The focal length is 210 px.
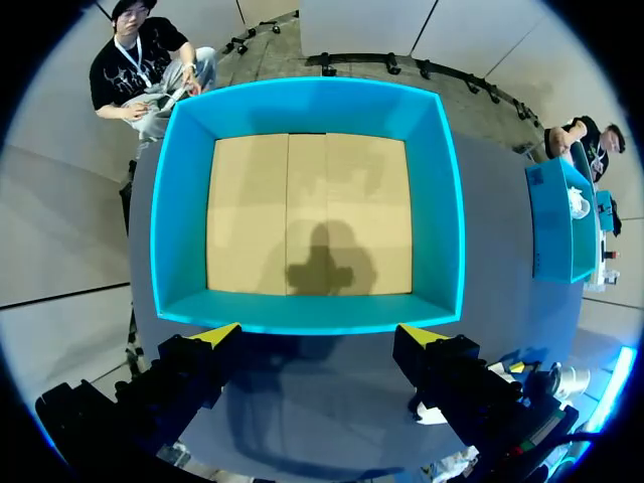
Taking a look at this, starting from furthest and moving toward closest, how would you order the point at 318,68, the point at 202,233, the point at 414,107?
the point at 318,68 > the point at 202,233 > the point at 414,107

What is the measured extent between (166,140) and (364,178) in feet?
1.027

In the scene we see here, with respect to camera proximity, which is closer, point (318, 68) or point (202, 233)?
point (202, 233)

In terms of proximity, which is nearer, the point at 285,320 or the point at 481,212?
the point at 285,320

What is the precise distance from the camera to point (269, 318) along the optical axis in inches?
8.96

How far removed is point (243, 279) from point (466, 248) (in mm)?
420

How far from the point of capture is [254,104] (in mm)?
247

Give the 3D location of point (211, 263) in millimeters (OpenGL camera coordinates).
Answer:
(-188, -29, -337)

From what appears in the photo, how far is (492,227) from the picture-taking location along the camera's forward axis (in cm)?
34.9

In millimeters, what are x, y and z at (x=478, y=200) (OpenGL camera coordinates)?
(332, 96, -349)

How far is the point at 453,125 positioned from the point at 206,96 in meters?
1.595

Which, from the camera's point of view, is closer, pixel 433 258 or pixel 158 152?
pixel 433 258

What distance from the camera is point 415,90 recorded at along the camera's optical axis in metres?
0.205

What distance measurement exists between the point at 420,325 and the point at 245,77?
1.719 meters

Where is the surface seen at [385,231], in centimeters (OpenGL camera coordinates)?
(10.9, 2.4, -34.1)

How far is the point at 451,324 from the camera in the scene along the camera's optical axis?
347mm

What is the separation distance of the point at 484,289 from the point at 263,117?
53.4 centimetres

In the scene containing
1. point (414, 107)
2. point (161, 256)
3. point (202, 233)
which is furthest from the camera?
point (202, 233)

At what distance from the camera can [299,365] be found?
343mm

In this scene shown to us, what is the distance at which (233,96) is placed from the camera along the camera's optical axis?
22.1cm

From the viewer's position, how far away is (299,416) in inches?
13.49

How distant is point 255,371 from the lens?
0.342 meters

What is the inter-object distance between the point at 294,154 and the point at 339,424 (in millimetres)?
551
